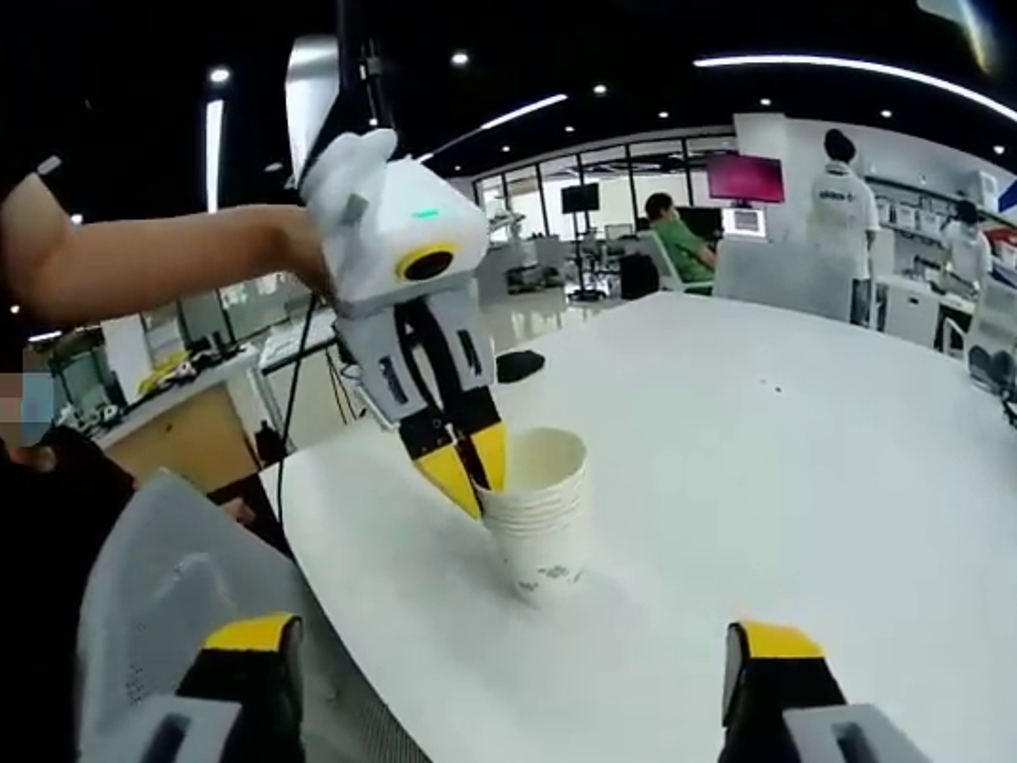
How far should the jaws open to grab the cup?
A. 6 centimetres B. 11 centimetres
A
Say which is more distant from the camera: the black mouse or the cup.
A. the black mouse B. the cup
A
